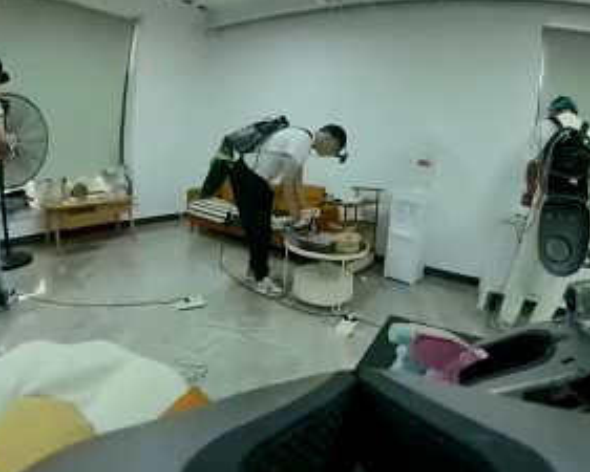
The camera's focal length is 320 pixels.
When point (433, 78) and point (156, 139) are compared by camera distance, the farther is point (156, 139).
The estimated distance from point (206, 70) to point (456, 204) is 3.67 meters.
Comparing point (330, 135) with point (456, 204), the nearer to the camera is point (330, 135).
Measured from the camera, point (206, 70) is 4.07 meters away.
